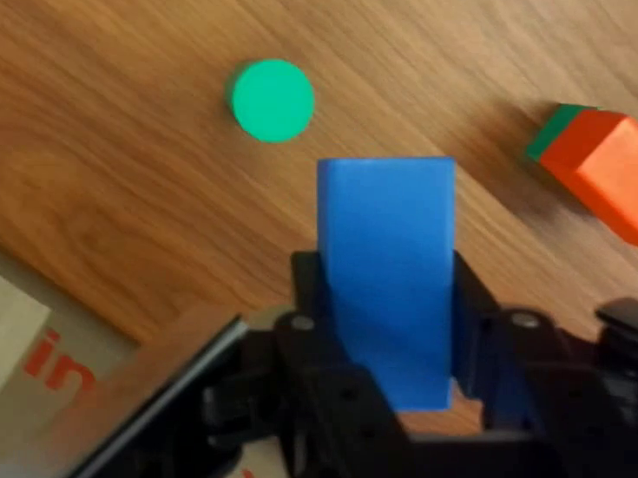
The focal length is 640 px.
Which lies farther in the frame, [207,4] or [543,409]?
[207,4]

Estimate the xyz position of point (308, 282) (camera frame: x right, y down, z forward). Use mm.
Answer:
(-3, 10, 148)

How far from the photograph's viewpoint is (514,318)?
0.132m

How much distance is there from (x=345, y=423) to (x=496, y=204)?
260mm

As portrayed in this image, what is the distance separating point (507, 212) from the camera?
1.097 ft

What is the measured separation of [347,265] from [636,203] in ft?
0.566

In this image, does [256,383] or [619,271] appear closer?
[256,383]

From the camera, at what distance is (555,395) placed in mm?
101

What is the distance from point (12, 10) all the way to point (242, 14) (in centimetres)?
10.1

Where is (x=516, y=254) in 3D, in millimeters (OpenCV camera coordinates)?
(103, 8, 342)

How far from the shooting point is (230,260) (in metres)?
0.317

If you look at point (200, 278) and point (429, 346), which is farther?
point (200, 278)

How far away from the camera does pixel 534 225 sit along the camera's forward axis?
33.9 centimetres

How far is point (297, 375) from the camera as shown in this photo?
0.106 m

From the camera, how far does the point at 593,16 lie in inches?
12.32

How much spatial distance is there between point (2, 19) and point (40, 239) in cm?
10.1

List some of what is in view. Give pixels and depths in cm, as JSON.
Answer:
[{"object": "blue block", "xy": [387, 242], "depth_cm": 15.4}]

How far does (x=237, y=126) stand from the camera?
30.0cm
